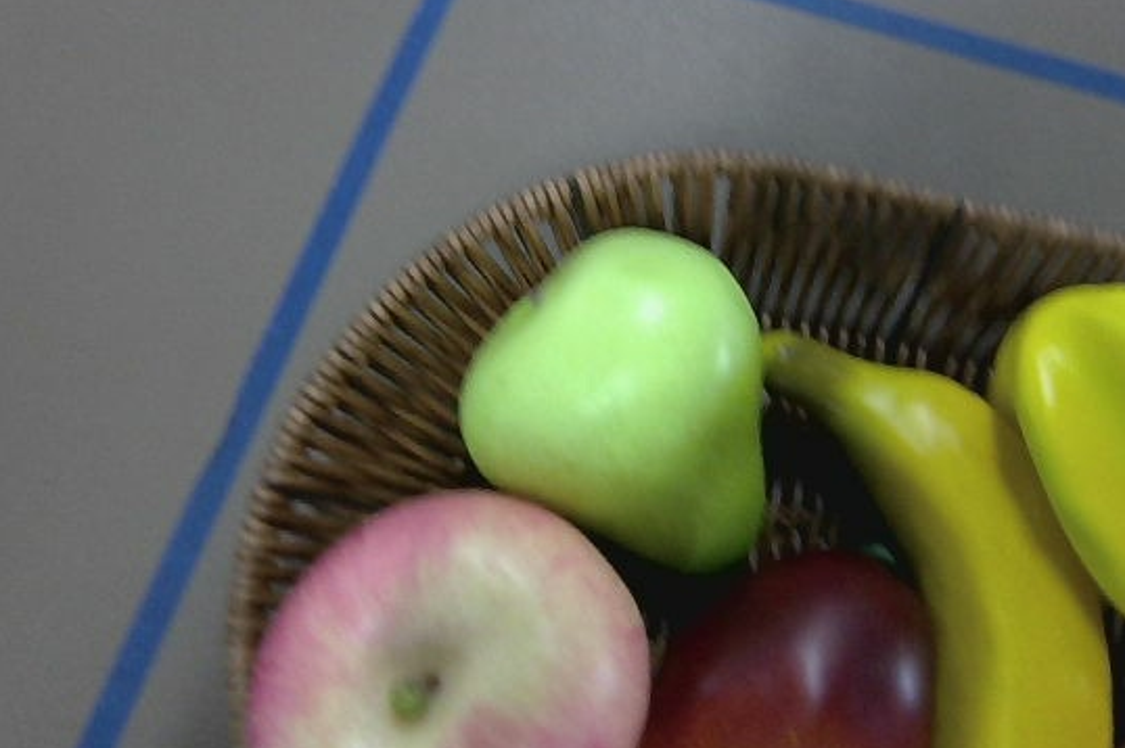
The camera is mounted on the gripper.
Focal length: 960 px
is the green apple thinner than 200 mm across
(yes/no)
Yes.
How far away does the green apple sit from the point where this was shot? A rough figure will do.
203 mm.
